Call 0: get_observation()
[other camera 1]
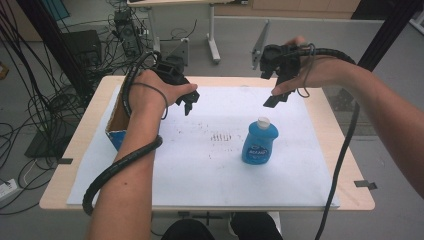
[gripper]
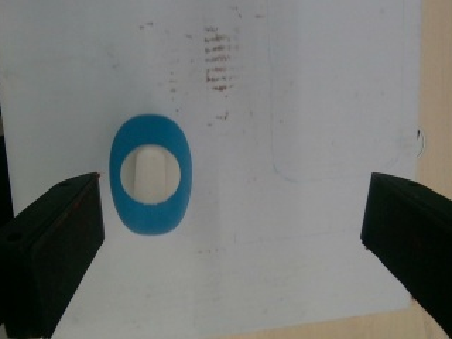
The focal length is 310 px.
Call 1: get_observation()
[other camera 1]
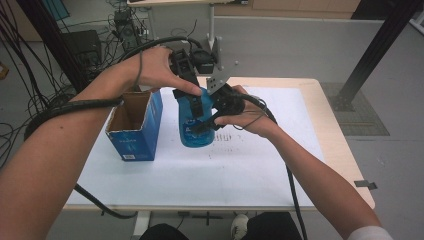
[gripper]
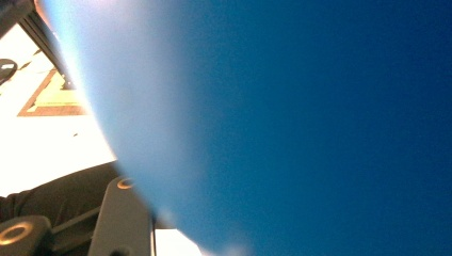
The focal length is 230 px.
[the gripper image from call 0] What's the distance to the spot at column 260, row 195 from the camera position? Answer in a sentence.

Looking through the camera, the spot at column 260, row 195 is about 38.7 cm away.

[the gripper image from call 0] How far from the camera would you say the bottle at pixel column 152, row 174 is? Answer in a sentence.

The photo places the bottle at pixel column 152, row 174 at a depth of 16.3 cm.

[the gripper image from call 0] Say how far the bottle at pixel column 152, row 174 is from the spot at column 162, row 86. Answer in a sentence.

distance from the bottle at pixel column 152, row 174 to the spot at column 162, row 86 is roughly 20.8 cm

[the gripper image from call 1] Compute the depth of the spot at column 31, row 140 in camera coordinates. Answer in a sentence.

Looking through the camera, the spot at column 31, row 140 is about 118.7 cm away.

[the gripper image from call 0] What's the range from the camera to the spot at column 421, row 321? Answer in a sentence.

The spot at column 421, row 321 appears at a camera distance of 46.9 cm.

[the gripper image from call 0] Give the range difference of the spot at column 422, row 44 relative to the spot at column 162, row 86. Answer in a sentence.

Relative to the spot at column 162, row 86, the spot at column 422, row 44 is further back by 7.1 cm.

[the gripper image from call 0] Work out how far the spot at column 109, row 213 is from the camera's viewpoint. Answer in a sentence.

Relative to the camera, the spot at column 109, row 213 sits at a depth of 34.7 cm.

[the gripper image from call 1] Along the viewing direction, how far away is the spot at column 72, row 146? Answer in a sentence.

The spot at column 72, row 146 lies at roughly 114.7 cm from the camera.

